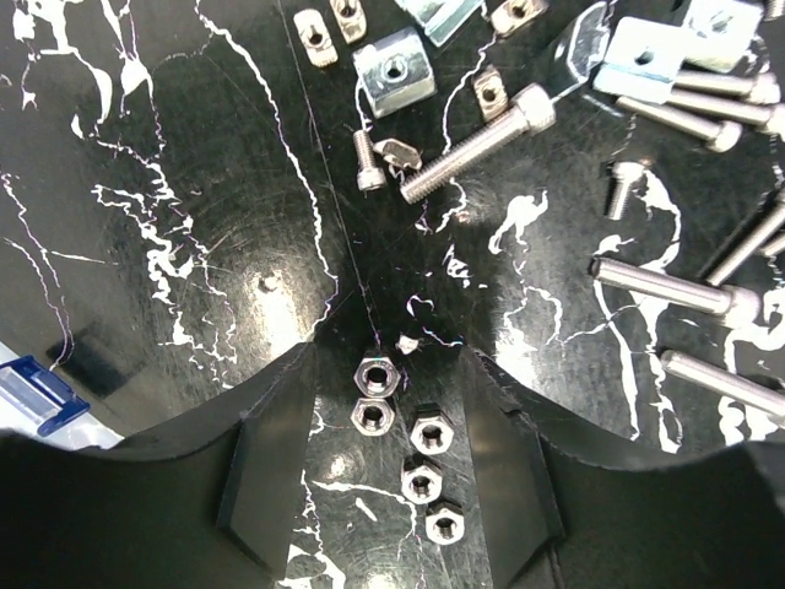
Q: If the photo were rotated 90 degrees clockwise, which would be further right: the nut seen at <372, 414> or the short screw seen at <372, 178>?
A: the short screw
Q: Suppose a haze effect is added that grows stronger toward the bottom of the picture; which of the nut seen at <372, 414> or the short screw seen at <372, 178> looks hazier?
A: the nut
